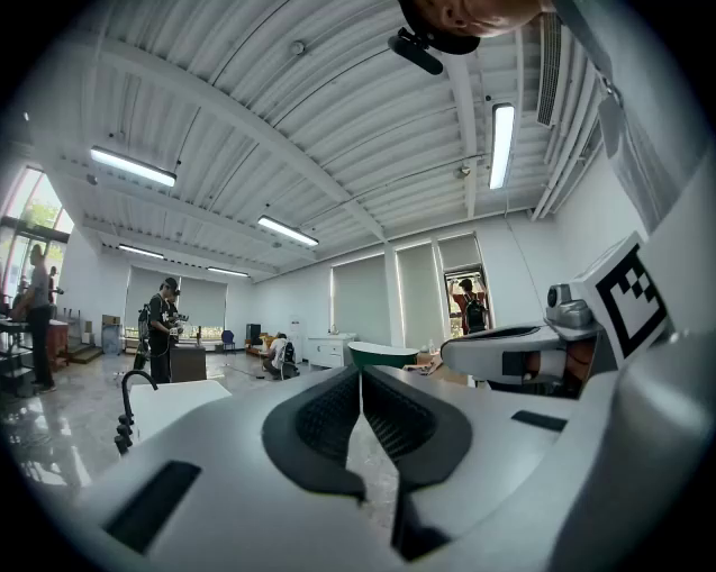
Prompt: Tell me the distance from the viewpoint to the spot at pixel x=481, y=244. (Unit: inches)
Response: Roughly 103.9 inches.

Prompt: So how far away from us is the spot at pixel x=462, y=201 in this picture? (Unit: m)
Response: Roughly 2.434 metres.

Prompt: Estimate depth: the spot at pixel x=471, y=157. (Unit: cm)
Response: 134.2 centimetres or so.

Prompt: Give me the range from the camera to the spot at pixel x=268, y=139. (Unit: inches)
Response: The spot at pixel x=268, y=139 sits about 45.4 inches away.

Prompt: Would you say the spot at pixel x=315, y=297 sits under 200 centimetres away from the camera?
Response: No.

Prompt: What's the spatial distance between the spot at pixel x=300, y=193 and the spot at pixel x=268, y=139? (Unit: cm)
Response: Roughly 105.0 centimetres.

